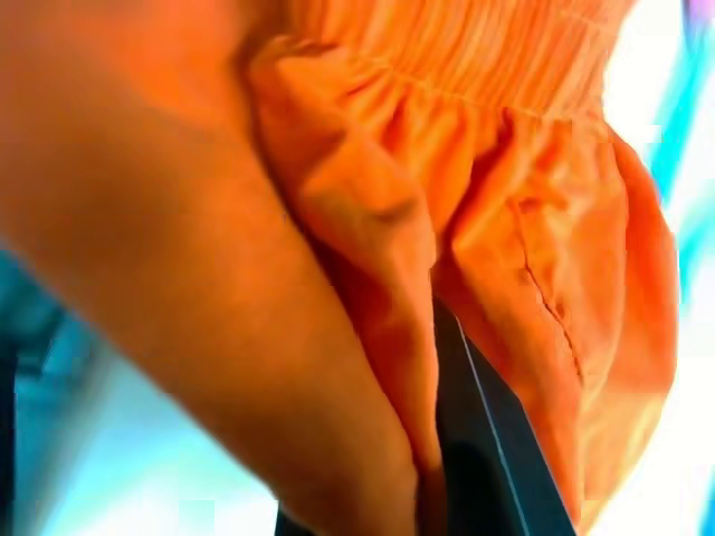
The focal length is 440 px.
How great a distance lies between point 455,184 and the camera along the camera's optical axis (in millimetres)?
93

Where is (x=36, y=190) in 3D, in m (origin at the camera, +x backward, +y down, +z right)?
(-0.071, -0.013, -0.051)

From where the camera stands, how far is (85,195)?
7.3 cm

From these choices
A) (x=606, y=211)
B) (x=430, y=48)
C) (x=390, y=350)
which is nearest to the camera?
(x=390, y=350)

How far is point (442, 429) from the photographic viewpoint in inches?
2.37

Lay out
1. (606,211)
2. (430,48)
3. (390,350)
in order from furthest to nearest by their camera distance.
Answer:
(606,211), (430,48), (390,350)

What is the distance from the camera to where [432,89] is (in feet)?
0.294

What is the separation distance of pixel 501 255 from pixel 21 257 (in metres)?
0.090

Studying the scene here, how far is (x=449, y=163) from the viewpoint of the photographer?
0.092 meters

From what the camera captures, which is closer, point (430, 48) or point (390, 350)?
point (390, 350)

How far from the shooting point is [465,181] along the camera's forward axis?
94mm

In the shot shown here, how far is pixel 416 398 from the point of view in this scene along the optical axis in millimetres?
62

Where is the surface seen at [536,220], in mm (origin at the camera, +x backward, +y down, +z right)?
(-103, -11, 43)

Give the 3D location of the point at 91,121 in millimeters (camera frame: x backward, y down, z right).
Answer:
(-75, -25, -45)

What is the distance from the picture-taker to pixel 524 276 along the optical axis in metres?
0.099

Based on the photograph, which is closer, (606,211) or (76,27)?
(76,27)

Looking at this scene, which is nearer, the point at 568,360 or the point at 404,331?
the point at 404,331

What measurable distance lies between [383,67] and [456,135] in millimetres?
22

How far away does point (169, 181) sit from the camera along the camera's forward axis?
75 mm

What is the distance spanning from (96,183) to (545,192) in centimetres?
9.5

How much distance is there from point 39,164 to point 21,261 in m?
0.016
